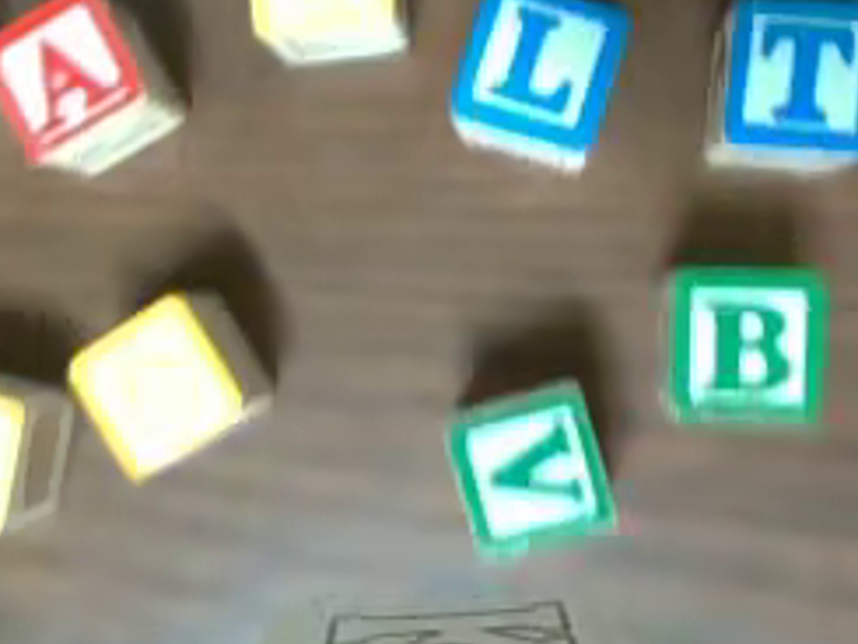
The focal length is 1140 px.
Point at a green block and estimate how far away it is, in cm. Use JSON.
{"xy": [747, 316], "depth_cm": 23.0}
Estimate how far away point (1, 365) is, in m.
0.28
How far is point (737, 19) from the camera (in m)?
0.23
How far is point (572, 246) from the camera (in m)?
0.26
